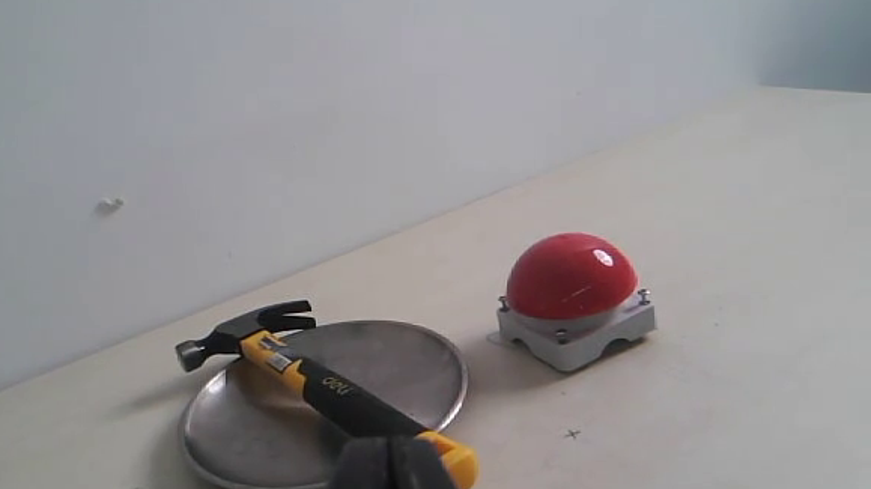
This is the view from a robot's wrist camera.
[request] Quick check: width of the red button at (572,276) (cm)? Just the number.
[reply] 8.7
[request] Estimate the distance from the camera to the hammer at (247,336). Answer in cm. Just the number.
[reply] 57.8
